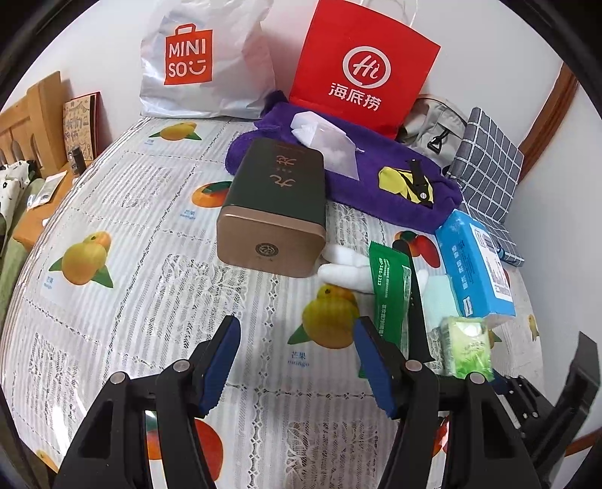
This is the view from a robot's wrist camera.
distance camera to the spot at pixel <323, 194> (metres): 0.188
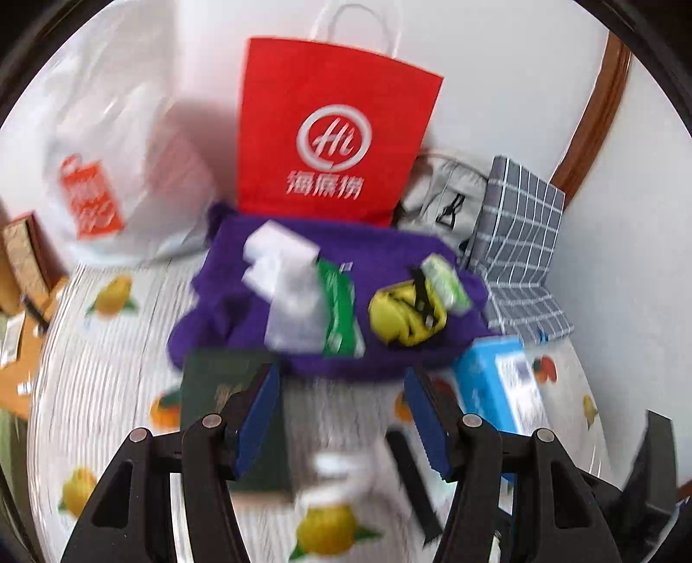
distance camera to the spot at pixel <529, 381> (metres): 0.245
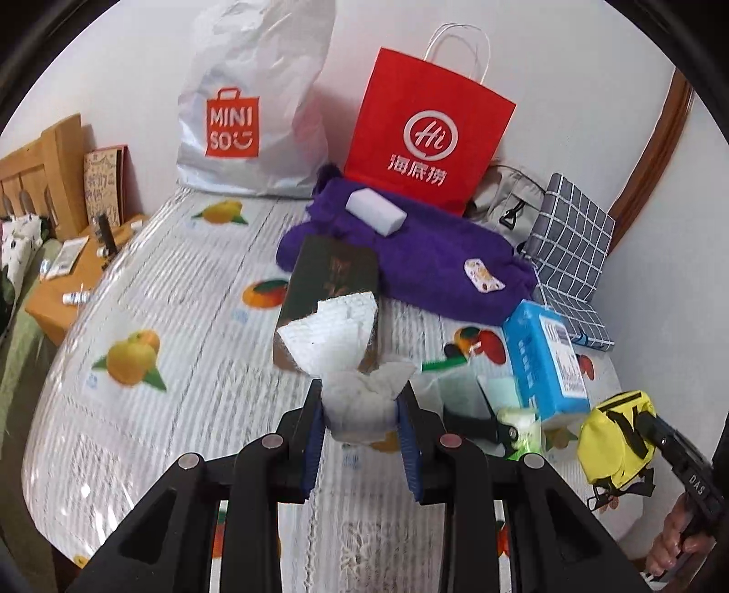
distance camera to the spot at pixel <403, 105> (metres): 0.325
